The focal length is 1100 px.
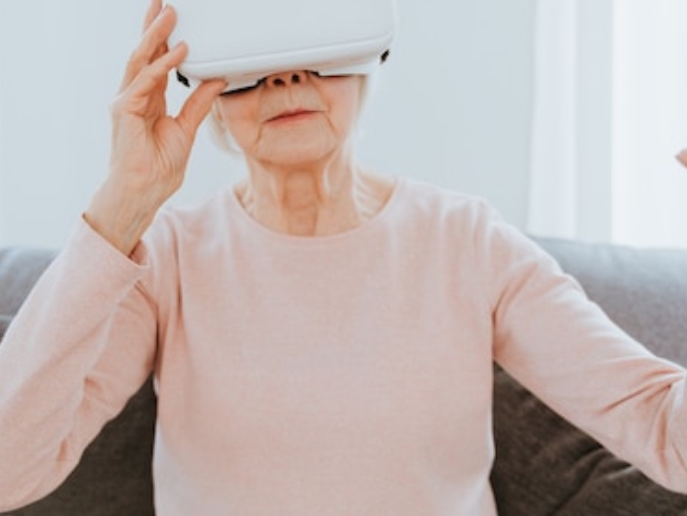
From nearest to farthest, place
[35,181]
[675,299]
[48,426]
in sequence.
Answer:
[48,426]
[675,299]
[35,181]

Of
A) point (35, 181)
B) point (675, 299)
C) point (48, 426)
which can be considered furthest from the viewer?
point (35, 181)

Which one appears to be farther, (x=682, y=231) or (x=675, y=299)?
(x=682, y=231)

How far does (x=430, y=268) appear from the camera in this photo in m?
1.31

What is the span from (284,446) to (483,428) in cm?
24

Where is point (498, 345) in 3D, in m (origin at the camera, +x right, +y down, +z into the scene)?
(0.18, 0.10, 1.31)

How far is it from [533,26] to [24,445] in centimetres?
130

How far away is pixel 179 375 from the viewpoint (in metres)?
1.30

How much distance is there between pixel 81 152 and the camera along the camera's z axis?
207cm

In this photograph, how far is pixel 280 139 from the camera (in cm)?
125

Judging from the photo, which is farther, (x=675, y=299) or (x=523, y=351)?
(x=675, y=299)

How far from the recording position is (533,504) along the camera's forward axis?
1.41m

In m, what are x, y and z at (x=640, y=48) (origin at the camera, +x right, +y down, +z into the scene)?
(0.55, -0.38, 2.03)

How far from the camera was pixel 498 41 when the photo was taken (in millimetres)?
2059

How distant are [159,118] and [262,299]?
25 centimetres

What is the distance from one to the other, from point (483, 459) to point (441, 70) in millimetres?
942

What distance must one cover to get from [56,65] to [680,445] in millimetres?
1382

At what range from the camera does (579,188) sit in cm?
207

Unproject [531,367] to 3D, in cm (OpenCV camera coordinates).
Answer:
(22, 13, 127)

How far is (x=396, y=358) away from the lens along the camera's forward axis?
128 cm

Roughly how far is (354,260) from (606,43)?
91cm

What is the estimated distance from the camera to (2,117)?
6.71 feet

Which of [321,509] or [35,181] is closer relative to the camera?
[321,509]
